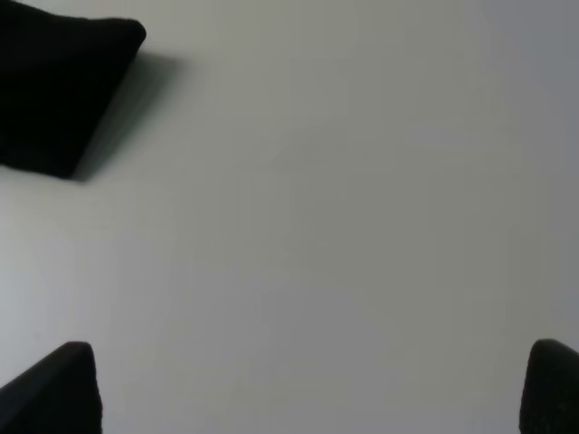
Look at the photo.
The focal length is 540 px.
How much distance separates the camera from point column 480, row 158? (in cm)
Roughly 42.5 cm.
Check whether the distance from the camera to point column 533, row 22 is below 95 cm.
Yes.
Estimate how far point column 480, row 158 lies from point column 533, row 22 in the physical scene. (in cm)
Roughly 16.5 cm.
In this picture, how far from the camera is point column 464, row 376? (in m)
Roughly 0.341 m.
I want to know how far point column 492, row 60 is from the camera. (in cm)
Roughly 47.6 cm.
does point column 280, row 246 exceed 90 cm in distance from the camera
No.
